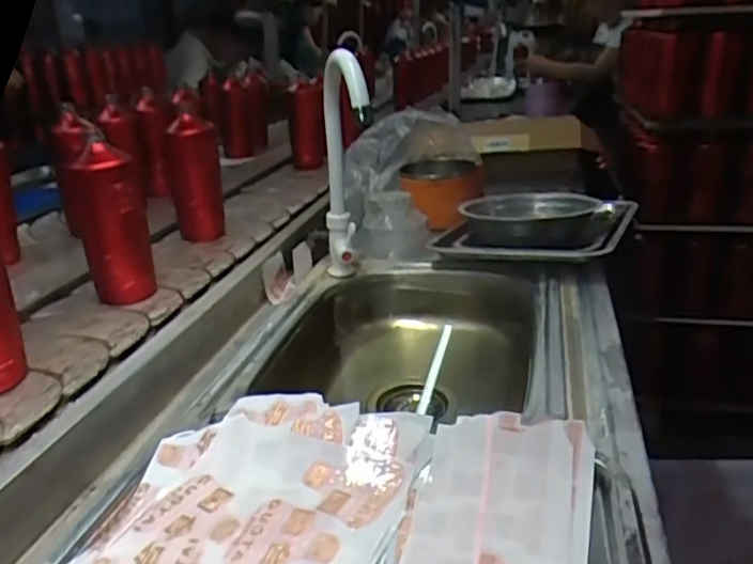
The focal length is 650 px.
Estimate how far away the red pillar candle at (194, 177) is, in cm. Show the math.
Edge pixels: (187, 112), (202, 242)
Actual span: about 21.2 cm
Span in the image = sqrt((202 - 187)^2 + (242 - 112)^2) = 131 px
Distance from the camera = focal length * actual span / span in the image = 650 * 21.2 / 131 = 105.2 cm
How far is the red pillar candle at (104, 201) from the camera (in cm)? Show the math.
Edge pixels: (83, 118), (130, 304)
Actual span: about 24.2 cm
Span in the image = sqrt((130 - 83)^2 + (304 - 118)^2) = 192 px
Distance from the camera = focal length * actual span / span in the image = 650 * 24.2 / 192 = 81.9 cm
